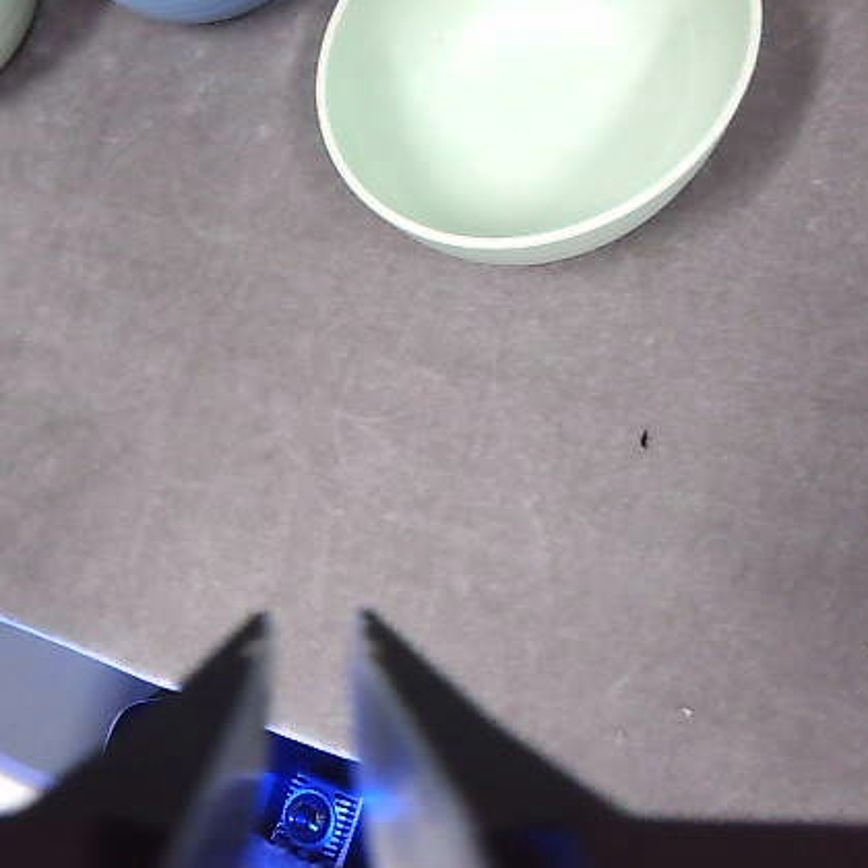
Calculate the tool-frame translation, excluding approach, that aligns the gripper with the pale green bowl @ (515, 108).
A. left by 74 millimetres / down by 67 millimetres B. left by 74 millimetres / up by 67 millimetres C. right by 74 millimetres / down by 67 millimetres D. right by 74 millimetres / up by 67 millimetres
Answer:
D
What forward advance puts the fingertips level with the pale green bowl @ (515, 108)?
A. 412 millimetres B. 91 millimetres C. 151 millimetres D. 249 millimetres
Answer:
D
